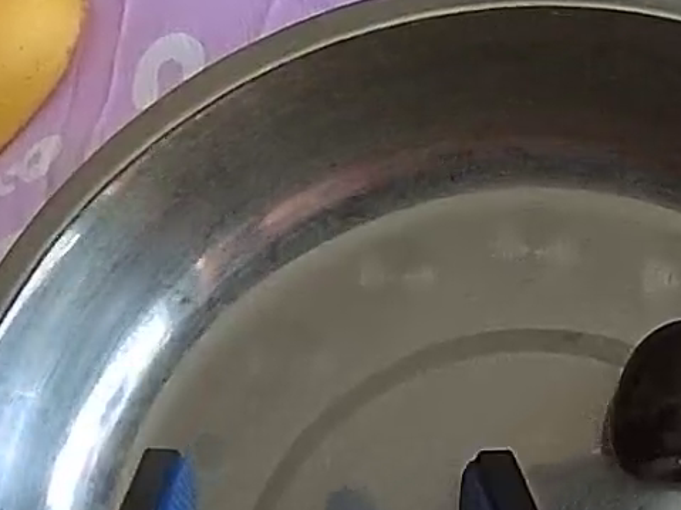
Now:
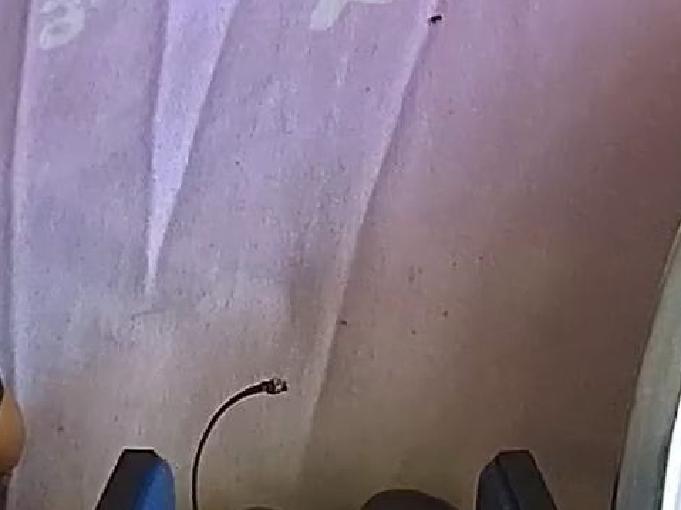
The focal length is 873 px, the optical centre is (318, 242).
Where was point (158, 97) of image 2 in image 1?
out of view
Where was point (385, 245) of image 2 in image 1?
out of view
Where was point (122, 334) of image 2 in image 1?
out of view
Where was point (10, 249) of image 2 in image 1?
out of view
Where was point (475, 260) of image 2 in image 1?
out of view
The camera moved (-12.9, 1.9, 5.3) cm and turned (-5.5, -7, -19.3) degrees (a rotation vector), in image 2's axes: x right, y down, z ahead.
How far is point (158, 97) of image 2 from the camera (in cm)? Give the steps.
Match in image 1: out of view, so can't triangulate
Depth ≈ 18.2 cm
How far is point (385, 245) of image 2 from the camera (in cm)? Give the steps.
Match in image 1: out of view, so can't triangulate
Depth ≈ 16.0 cm
